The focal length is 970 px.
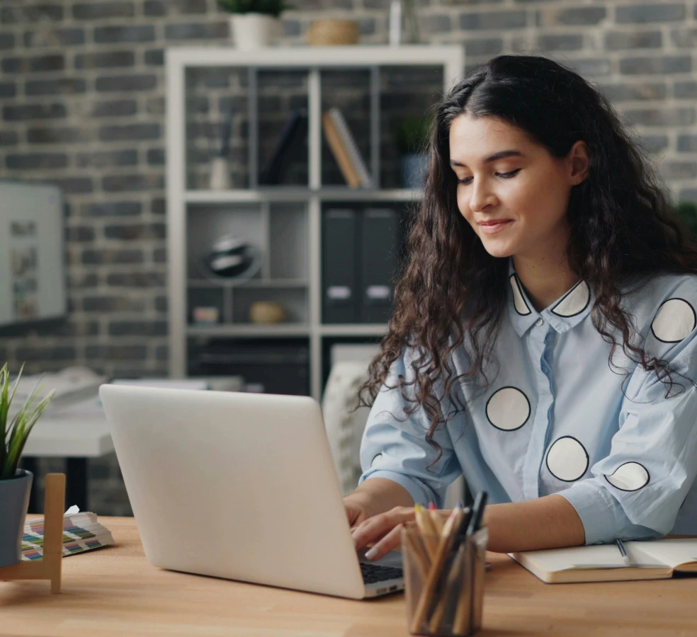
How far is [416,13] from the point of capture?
365 cm

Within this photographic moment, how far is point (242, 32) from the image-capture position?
3.38 m

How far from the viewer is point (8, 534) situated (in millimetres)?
1068

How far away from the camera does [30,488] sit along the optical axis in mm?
1097

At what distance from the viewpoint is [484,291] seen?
157 centimetres

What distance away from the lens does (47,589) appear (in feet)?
3.57

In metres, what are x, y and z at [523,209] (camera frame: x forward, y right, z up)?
(1.41, 0.25, 0.16)

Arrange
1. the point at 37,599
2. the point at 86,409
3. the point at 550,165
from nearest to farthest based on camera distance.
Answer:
the point at 37,599 < the point at 550,165 < the point at 86,409

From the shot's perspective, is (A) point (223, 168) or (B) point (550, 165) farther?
(A) point (223, 168)

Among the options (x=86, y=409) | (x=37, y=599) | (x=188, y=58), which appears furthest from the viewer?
(x=188, y=58)

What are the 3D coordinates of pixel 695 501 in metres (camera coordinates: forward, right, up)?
(1.43, 0.52, -0.27)

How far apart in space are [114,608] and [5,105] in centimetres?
319

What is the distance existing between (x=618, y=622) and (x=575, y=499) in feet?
0.91

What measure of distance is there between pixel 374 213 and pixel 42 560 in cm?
241

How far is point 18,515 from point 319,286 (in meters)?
2.40

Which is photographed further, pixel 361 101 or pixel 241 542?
pixel 361 101

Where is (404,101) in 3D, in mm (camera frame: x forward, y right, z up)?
(3527, 203, 792)

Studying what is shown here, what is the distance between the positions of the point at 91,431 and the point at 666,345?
152cm

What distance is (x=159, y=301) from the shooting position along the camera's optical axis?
3809 mm

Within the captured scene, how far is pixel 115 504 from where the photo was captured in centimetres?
382

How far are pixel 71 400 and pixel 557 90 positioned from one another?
5.66ft

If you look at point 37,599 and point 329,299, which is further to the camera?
point 329,299

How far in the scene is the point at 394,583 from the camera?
3.43 ft
